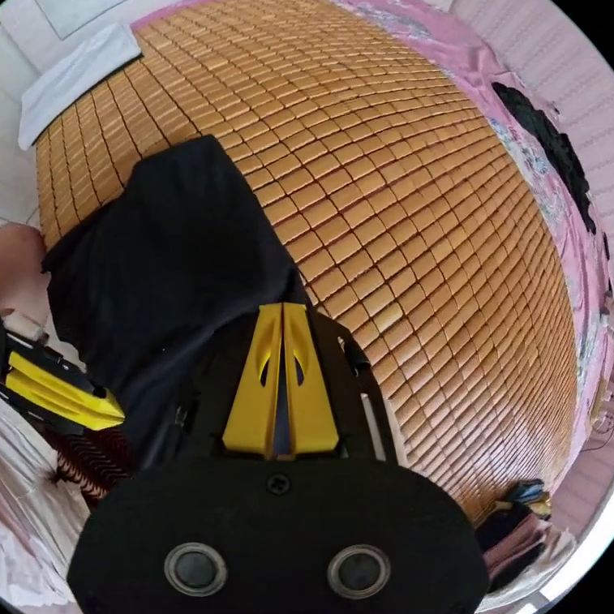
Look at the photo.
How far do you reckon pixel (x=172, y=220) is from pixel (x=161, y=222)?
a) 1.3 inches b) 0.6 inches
b
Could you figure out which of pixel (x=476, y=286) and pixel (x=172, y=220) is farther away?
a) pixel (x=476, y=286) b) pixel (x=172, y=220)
a
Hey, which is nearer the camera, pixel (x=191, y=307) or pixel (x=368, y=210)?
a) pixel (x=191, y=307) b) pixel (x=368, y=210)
a
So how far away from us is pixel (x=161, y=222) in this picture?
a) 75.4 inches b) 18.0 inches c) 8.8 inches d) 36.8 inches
c
